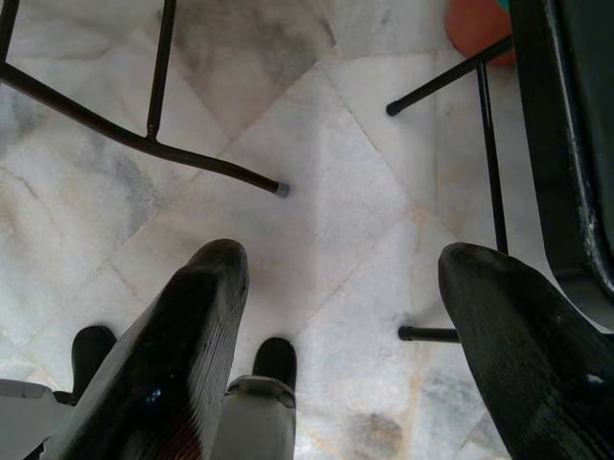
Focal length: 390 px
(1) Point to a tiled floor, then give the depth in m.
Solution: <317, 173>, 0.701 m
